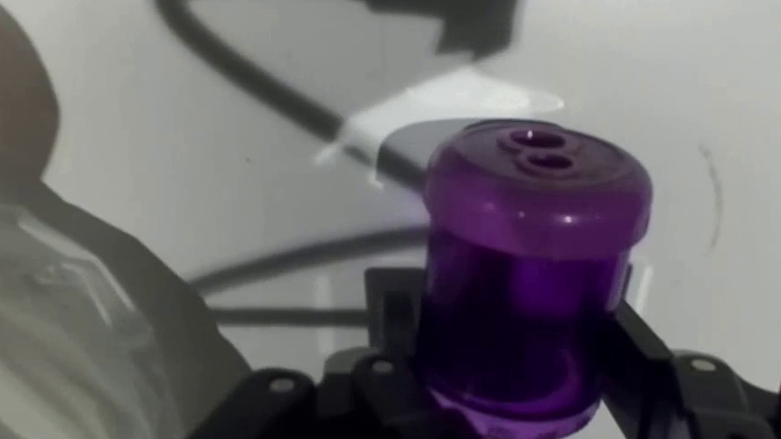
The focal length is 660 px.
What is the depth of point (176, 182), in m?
0.165
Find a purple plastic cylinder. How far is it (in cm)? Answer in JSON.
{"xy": [538, 194], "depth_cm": 12.3}
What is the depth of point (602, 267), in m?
0.133
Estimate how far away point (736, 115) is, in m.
0.161
